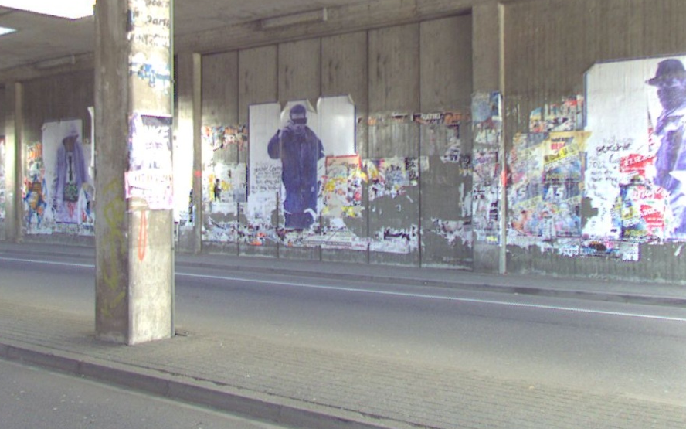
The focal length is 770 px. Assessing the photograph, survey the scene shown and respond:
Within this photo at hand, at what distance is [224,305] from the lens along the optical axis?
9.88m

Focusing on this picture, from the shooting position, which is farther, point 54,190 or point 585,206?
point 54,190

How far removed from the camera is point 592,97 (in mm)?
12676

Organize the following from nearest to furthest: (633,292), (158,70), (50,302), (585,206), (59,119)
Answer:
1. (158,70)
2. (50,302)
3. (633,292)
4. (585,206)
5. (59,119)

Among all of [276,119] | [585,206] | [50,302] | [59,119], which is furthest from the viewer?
[59,119]

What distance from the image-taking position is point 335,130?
15293 millimetres

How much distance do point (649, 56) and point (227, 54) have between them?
8.51 meters

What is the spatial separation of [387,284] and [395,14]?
4.81 m

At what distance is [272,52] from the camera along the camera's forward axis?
16113mm

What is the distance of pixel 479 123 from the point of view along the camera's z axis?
13424 millimetres

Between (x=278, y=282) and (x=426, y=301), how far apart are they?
3248mm

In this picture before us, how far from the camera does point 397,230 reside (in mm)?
14644

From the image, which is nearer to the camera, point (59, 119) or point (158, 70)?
point (158, 70)

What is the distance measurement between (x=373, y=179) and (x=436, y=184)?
1.29 m

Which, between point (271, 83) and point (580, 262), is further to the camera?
point (271, 83)

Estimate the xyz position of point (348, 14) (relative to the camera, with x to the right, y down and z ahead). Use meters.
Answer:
(0.07, -3.73, 14.77)

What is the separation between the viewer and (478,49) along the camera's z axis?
13.4 m

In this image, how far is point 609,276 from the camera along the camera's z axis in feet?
41.5

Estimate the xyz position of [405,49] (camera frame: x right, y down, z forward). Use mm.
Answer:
(1121, -2964, 14444)

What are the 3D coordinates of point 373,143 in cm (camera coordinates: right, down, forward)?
(55, -131, 1484)

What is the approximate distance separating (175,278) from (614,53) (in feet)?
27.8

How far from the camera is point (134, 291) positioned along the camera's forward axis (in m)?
6.46

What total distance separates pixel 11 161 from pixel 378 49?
11932 millimetres
